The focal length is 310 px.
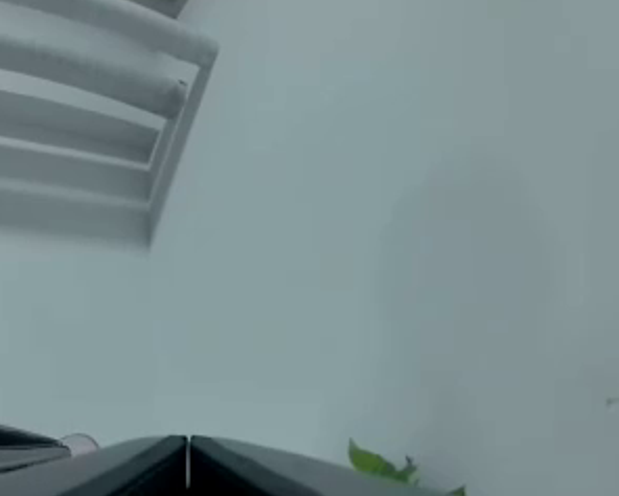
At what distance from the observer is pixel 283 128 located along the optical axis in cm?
63.3

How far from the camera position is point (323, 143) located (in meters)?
0.56

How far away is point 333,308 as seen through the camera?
0.50 meters

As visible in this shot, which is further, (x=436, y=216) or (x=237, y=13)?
(x=237, y=13)

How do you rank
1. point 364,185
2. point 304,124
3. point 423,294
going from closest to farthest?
point 423,294
point 364,185
point 304,124

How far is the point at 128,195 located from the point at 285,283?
0.82 meters

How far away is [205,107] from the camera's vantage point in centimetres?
86.4

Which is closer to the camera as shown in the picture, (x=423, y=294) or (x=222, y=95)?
(x=423, y=294)

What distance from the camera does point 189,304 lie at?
2.541 ft

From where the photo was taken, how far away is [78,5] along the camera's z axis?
540mm

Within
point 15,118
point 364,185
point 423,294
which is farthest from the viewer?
point 15,118

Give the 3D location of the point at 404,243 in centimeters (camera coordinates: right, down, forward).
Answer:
(12.7, -0.6, 44.5)

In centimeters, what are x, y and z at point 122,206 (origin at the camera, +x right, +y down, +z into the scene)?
(-65.7, -16.6, 100.5)

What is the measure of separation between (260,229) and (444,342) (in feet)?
1.28

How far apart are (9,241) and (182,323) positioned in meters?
0.59

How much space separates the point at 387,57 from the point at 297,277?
0.38 meters

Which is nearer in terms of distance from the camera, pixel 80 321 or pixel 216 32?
pixel 80 321

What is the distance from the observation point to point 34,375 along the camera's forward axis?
59.1cm

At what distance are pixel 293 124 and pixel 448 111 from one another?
29.0 centimetres

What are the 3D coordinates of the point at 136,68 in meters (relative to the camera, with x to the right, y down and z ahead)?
(-0.500, -0.594, 0.844)

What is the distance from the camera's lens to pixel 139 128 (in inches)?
41.33

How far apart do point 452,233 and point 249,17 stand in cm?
76.2

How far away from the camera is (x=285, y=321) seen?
556mm
